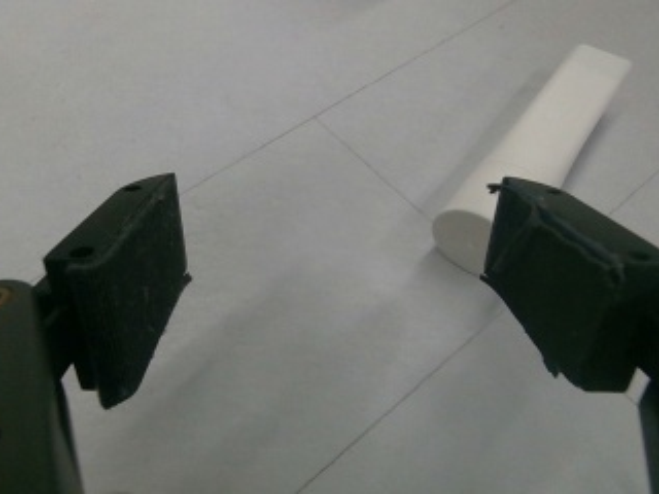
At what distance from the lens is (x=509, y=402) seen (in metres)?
0.115

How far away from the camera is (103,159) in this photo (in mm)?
155

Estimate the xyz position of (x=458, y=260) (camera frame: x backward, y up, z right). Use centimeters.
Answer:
(-13.2, -0.4, 3.7)

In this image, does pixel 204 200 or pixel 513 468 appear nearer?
pixel 513 468

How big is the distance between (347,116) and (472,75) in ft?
0.177

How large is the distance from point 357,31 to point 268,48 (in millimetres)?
39

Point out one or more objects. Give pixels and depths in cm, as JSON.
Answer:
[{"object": "cylinder", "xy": [538, 134], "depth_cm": 13.3}]

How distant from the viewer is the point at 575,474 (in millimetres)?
107

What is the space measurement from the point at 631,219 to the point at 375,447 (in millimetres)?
106

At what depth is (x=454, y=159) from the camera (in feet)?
0.510

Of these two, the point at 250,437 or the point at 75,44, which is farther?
the point at 75,44

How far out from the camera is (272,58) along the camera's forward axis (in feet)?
0.597

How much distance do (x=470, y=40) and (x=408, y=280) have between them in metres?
0.116

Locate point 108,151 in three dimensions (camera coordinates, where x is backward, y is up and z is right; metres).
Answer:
(-0.157, 0.035, -0.080)

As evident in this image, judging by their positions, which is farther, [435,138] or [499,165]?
[435,138]

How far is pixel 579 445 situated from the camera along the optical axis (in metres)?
0.110

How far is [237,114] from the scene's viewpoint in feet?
0.546

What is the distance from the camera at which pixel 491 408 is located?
11.4 cm
